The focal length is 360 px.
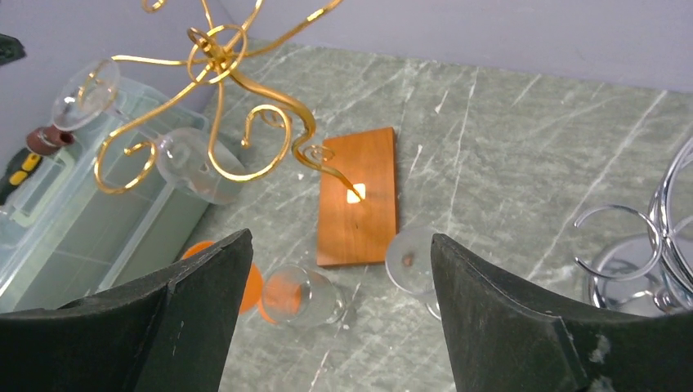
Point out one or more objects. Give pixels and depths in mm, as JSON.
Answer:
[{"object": "silver rack", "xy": [646, 245], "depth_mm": 381}]

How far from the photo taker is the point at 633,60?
1.448ft

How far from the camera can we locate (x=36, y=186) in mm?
502

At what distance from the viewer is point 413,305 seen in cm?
46.2

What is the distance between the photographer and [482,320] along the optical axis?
8.8 cm

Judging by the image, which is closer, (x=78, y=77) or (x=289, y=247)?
(x=78, y=77)

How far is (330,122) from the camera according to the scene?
0.632 metres

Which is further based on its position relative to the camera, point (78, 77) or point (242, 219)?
point (242, 219)

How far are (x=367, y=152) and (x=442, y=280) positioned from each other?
43.9 cm

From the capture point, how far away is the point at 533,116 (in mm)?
502

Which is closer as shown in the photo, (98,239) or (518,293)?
(518,293)

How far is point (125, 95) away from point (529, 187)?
1.899 feet

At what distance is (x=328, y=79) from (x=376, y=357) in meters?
0.487

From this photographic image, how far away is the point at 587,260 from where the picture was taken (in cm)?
41.2

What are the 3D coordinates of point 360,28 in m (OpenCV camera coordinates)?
(0.014, -0.292, 0.625)

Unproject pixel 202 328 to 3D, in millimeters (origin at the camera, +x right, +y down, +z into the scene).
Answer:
(-43, 39, 101)

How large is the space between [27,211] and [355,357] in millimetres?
494

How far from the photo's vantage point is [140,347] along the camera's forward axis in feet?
0.239
